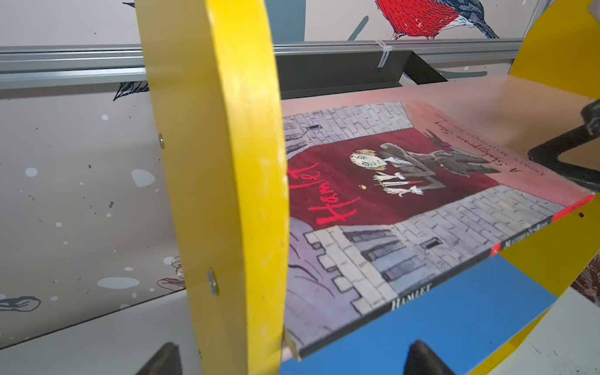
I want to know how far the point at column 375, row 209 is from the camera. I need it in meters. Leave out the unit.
0.143
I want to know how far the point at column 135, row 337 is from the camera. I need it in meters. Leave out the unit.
0.504
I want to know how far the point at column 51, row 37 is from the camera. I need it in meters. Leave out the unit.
0.333
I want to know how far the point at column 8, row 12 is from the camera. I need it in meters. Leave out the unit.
0.307
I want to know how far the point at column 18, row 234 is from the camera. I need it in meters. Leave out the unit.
0.416
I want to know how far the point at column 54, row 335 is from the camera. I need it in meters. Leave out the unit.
0.492
